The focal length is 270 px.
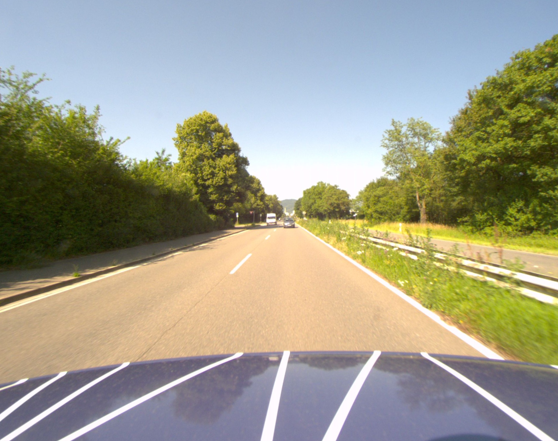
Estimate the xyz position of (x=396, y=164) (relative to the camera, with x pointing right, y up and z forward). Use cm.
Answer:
(1471, 709, 3307)

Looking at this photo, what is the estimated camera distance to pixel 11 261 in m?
8.45

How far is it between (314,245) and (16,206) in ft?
39.3

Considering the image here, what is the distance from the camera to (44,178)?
9330 millimetres

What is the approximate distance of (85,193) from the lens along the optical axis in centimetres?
1137

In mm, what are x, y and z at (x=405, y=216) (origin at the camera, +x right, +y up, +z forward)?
(26461, 848, 55248)

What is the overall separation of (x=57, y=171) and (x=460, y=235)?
83.7 feet

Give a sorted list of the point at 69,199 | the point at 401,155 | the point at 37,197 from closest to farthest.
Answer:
the point at 37,197, the point at 69,199, the point at 401,155

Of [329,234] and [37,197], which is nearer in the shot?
[37,197]

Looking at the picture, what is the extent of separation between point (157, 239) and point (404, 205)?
4952 centimetres

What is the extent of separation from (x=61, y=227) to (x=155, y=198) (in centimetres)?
731

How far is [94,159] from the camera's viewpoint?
11.7 m

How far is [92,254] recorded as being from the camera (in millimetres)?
11730

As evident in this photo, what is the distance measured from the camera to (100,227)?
12657mm

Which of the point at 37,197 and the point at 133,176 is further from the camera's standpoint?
the point at 133,176

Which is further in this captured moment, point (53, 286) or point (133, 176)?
point (133, 176)

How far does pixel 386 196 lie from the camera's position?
4328cm

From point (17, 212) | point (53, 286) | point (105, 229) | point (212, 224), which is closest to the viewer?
point (53, 286)

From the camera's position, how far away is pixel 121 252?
13.3 metres

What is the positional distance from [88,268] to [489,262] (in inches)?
557

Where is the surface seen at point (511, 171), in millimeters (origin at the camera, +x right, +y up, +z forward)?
(17427, 3700, 19482)

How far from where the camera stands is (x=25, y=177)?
878cm

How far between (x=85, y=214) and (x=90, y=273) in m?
3.90
